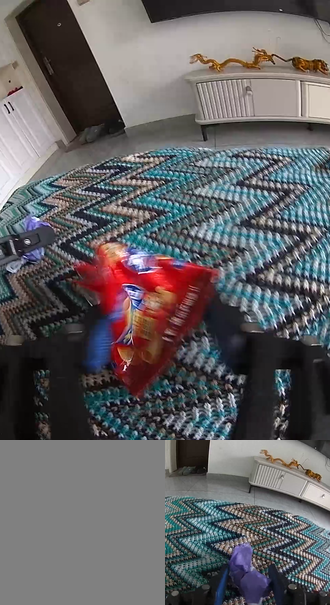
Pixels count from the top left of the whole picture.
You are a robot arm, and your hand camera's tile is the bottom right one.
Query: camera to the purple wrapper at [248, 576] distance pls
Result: 87 mm
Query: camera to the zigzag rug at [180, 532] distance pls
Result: 141 mm
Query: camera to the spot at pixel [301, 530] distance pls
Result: 192 mm
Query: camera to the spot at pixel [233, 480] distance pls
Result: 1381 mm
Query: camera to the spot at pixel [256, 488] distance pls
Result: 1318 mm
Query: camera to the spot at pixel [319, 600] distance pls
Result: 48 mm
